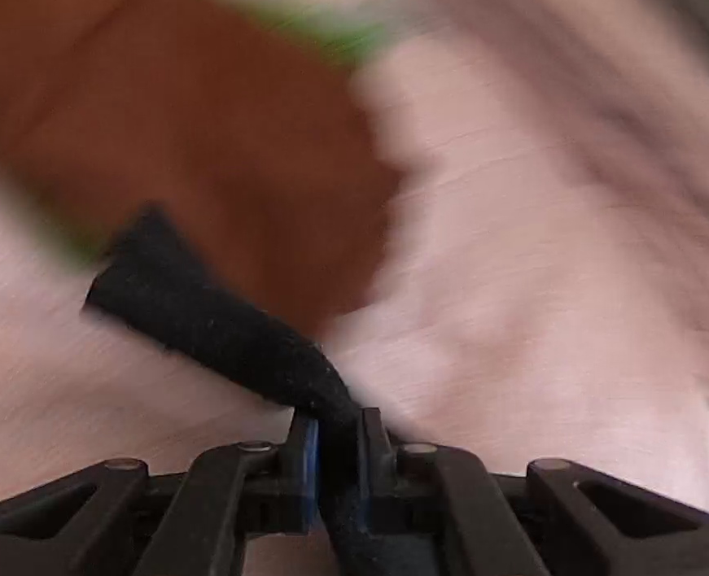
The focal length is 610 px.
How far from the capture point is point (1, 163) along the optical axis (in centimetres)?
23.6

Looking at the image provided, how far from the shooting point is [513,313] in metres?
0.34

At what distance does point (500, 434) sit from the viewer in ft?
0.95

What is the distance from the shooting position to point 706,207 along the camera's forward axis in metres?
0.45

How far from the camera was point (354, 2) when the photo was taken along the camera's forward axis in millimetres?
490

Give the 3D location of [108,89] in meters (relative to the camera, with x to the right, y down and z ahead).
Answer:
(-0.121, -0.098, 0.274)

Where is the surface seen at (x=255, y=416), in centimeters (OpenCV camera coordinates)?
(-3.9, 5.1, 23.4)

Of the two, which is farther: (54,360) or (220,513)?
(54,360)

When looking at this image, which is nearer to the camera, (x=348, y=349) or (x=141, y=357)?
(x=141, y=357)

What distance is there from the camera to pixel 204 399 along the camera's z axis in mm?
230

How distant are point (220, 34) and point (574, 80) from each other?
1.071ft

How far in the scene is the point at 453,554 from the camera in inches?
2.91

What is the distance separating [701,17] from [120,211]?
1.665 feet

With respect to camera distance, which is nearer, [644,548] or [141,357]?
[644,548]

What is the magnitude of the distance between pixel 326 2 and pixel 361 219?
0.25 m

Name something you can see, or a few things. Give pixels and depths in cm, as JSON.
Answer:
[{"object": "brown garment", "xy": [164, 82], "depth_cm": 29.5}]

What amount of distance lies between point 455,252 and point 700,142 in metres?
0.26

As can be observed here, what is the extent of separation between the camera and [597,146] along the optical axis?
0.49 metres
